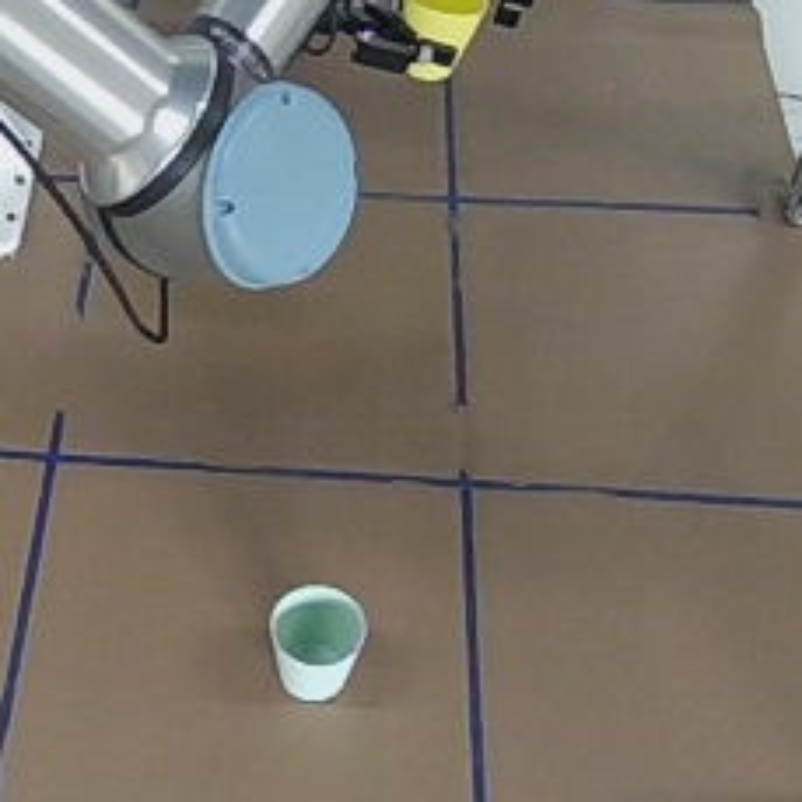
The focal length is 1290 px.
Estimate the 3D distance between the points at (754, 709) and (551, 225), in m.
0.60
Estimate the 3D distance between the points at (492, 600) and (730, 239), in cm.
56.4
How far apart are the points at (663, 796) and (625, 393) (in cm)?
42.9
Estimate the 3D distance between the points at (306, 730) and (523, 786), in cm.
18.3
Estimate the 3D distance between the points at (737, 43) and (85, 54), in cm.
122.8
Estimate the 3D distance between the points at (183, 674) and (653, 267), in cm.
70.5
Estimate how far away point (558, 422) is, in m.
1.28
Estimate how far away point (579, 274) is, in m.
1.40
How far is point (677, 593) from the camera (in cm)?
116.8
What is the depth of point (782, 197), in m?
1.44
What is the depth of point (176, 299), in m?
1.38
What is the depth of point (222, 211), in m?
0.74
